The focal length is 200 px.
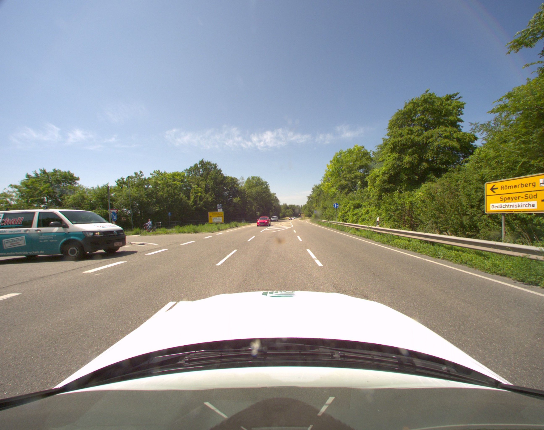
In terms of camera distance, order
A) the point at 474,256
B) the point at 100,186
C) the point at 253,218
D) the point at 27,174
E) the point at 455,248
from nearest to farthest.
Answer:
the point at 474,256, the point at 455,248, the point at 100,186, the point at 27,174, the point at 253,218

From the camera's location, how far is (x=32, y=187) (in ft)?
93.8

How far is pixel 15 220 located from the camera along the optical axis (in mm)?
7432

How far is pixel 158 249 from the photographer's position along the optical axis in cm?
978

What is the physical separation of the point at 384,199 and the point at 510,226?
8.20 metres

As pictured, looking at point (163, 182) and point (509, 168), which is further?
point (163, 182)

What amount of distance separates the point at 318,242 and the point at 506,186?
279 inches

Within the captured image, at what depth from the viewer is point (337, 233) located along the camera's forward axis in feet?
53.8

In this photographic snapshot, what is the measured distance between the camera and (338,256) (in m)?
7.29

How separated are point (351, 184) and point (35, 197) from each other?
153 feet

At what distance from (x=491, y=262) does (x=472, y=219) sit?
14.7 ft

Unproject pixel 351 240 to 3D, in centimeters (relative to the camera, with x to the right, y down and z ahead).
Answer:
(434, 151, 1171)

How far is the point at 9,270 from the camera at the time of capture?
608cm

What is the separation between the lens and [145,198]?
33.3m

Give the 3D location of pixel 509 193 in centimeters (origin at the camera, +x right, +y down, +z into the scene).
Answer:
(691, -60, 601)

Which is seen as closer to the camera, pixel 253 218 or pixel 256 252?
pixel 256 252

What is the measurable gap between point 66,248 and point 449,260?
42.8ft

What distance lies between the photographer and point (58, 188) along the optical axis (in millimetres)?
32203

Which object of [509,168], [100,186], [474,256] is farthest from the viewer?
[100,186]

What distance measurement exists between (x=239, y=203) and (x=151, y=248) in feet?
148

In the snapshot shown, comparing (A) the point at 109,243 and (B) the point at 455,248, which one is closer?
(B) the point at 455,248

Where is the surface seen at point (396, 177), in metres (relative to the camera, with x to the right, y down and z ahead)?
(9.84, -2.93, 16.66)

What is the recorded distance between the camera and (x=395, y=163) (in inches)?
600
